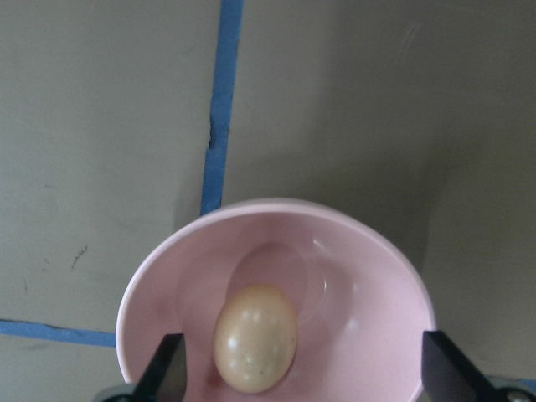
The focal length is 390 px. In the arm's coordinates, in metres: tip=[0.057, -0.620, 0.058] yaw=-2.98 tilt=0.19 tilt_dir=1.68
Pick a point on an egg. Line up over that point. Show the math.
Egg: pixel (255, 337)
Where the gripper would land: (294, 279)
Gap right in the picture ≈ -0.020 m
Gap up in the picture ≈ -0.019 m
Picture right, in the arm's axes = (cos(yaw), sin(yaw)) = (cos(-2.98), sin(-2.98)) = (-0.987, -0.161)
Picture up, in the arm's axes = (-sin(yaw), cos(yaw)) = (0.161, -0.987)
Move = gap right × picture right + gap up × picture up = -0.020 × (-0.987, -0.161) + (-0.019) × (0.161, -0.987) = (0.017, 0.022) m
Goal = tip + move = (0.057, -0.620) + (0.017, 0.022) = (0.074, -0.598) m
Length of the move = √(0.017² + 0.022²) = 0.028 m
Lined up before moving (within 0.02 m)? 0.028 ≥ 0.02, so no
